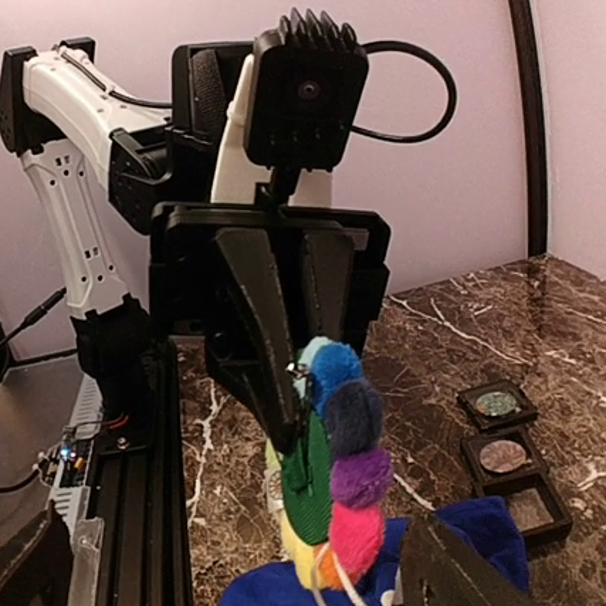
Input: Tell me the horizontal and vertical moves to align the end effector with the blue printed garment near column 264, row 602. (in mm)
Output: right 16; down 196
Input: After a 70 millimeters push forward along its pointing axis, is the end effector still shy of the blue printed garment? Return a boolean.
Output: true
